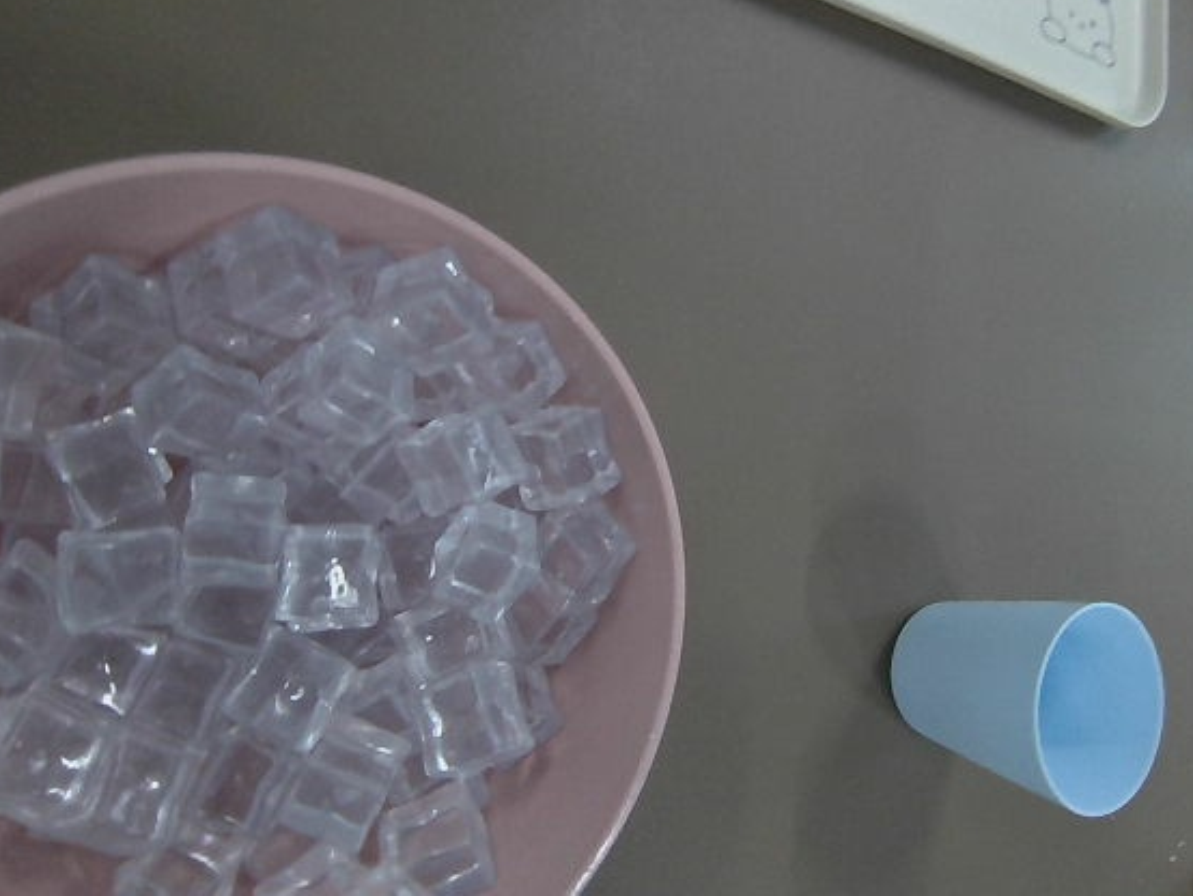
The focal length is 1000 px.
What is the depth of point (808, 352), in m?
0.41
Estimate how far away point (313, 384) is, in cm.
24.0
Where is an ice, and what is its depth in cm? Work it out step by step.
Pixel: (117, 578)
Edges: (116, 532), (121, 623)
Apparent span = √((121 − 116)² + (623 − 532)²) = 91 px
Physical span ≈ 2.0 cm
Distance from the camera = focal length × physical span ÷ apparent span = 1000 × 2.0 ÷ 91 = 22.0 cm
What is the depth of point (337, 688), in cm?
25.2
